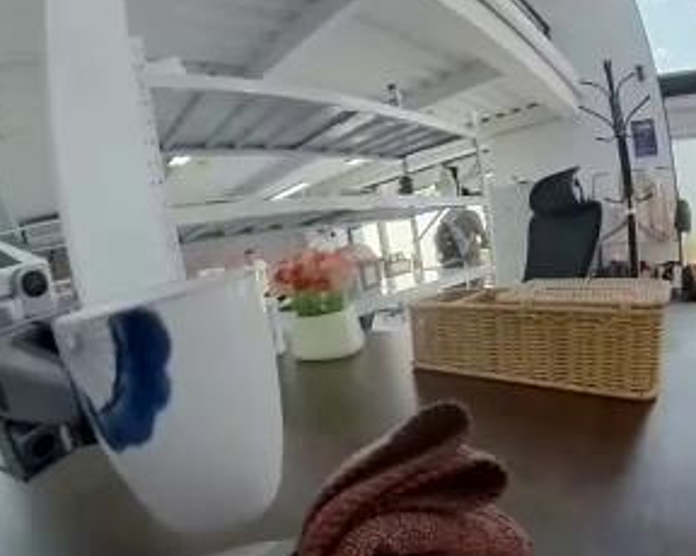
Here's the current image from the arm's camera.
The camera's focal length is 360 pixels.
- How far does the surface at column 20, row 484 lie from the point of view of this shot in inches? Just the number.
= 11.3
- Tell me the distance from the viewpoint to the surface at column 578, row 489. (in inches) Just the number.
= 7.7
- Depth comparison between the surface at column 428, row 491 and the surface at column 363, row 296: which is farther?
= surface at column 363, row 296
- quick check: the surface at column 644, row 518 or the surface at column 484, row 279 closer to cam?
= surface at column 644, row 518
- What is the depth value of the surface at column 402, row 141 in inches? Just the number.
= 88.1
